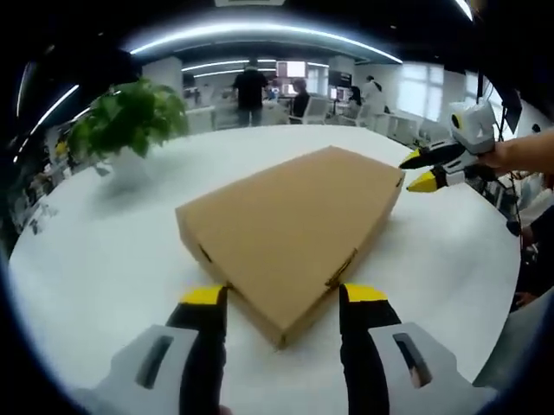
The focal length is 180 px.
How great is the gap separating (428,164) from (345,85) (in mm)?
3932

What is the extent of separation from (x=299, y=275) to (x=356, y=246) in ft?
0.164

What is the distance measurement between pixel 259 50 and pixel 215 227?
600.6 centimetres

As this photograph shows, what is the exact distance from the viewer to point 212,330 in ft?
0.209

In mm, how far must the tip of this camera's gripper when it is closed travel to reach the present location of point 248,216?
55

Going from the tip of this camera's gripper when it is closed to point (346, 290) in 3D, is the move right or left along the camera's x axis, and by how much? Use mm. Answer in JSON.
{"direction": "right", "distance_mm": 40}

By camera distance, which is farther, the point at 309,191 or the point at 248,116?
the point at 248,116

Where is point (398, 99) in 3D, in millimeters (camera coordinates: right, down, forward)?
(3300, -3059, 3823)

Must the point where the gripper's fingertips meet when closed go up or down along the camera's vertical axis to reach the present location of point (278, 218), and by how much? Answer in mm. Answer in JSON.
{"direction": "up", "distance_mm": 41}

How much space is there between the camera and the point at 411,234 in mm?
261

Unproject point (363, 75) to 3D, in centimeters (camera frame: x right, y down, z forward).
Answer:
(267.9, -436.2, 451.6)

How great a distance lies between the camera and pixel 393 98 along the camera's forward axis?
155.70 inches

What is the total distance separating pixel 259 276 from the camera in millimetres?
104

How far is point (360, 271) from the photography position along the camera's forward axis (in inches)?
8.25

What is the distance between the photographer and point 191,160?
53.1 centimetres

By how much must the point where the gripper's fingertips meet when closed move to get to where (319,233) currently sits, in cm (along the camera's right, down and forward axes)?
(3.0, -3.0, 1.1)

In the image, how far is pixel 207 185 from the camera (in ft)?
1.279

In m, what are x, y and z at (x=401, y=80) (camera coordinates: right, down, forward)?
(3.380, -3.610, 3.500)

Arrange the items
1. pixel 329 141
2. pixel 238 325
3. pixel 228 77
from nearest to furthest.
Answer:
pixel 238 325 → pixel 329 141 → pixel 228 77

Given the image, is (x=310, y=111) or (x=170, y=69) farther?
(x=170, y=69)

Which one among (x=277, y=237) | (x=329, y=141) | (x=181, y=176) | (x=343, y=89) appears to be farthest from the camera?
(x=343, y=89)

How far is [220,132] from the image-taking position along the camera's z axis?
0.845m

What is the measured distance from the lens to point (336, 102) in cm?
330.8

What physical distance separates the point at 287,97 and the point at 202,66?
134.44 inches

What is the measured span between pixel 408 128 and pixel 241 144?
4.922 m

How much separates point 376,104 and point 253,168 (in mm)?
3623

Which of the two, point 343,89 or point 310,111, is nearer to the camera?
point 310,111
